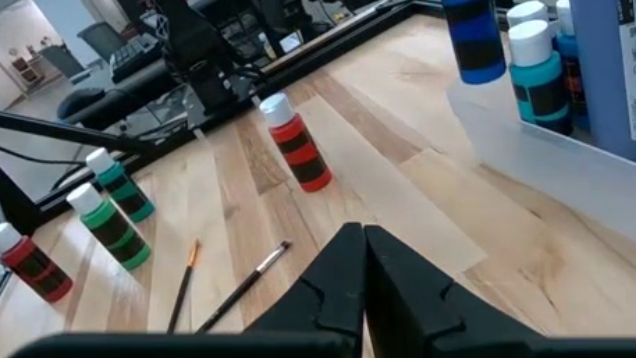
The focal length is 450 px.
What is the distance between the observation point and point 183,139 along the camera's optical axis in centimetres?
74.2

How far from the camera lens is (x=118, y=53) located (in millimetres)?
1366

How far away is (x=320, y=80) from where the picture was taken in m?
0.703

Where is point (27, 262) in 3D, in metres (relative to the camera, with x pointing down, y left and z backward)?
(0.088, 0.308, -0.481)

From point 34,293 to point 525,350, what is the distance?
63.7cm

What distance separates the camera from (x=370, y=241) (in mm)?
93

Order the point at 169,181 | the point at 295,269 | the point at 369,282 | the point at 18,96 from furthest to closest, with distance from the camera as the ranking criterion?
the point at 18,96 > the point at 169,181 > the point at 295,269 > the point at 369,282

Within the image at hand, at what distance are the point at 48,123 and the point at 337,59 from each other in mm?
461

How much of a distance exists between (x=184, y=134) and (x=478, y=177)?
0.515 m

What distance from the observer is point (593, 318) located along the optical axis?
238 millimetres

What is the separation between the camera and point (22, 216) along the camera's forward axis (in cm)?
72.2

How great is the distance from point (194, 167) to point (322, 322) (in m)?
0.611

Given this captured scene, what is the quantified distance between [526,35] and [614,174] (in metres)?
0.110

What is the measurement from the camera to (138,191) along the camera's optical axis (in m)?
0.572

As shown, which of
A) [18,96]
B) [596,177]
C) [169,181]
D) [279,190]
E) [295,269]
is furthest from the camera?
[18,96]

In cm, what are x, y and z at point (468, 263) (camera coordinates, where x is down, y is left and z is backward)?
(5.6, -10.0, -30.1)

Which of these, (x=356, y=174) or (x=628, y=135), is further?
(x=356, y=174)

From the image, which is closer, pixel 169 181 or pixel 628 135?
pixel 628 135

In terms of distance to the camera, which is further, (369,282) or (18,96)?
(18,96)

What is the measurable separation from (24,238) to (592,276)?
1.719ft

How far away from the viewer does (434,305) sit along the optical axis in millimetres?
66

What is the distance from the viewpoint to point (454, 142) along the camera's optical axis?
1.362 ft

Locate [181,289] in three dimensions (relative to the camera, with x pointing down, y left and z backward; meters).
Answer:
(0.101, 0.125, -0.419)
